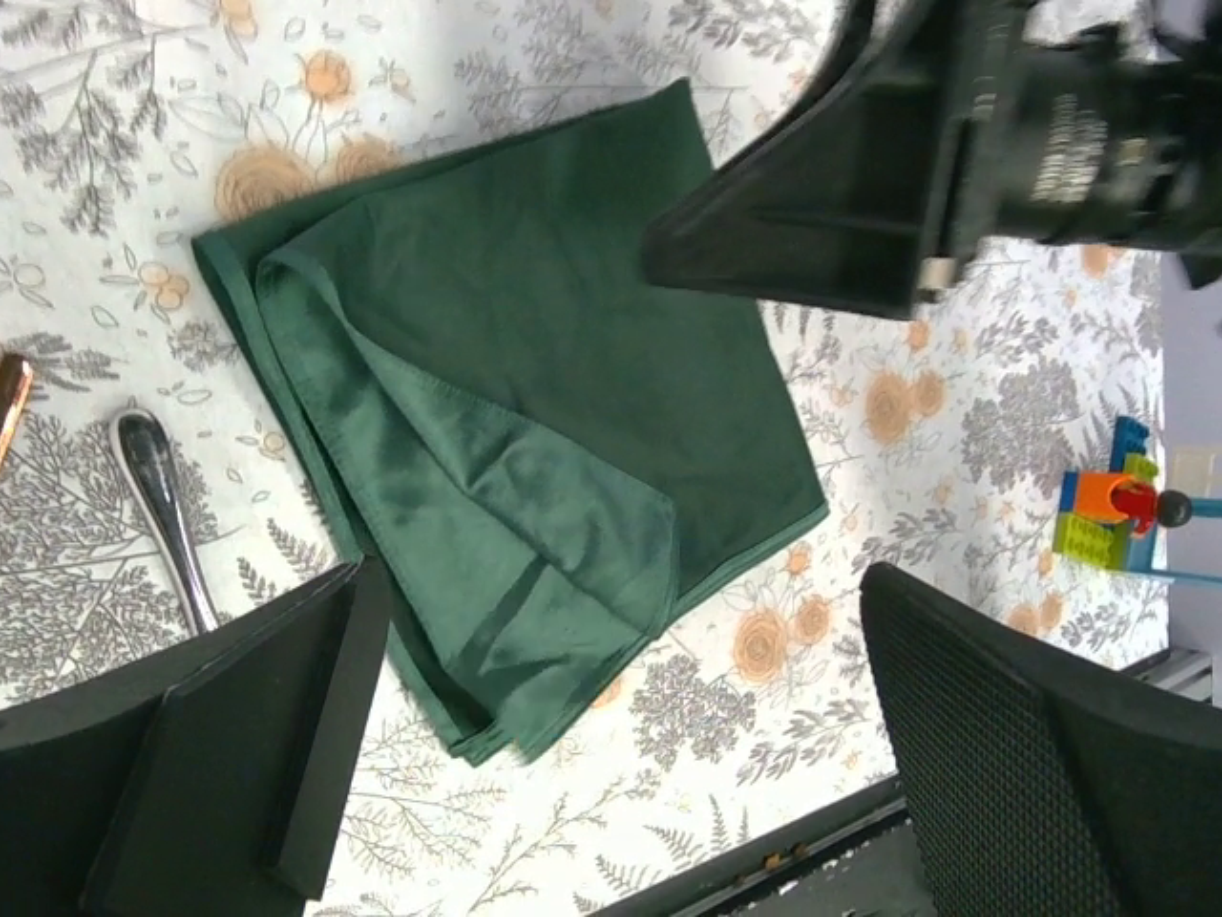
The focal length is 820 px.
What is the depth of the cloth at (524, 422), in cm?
37.6
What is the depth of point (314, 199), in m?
0.320
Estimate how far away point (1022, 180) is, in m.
0.246
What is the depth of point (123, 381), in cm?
28.8
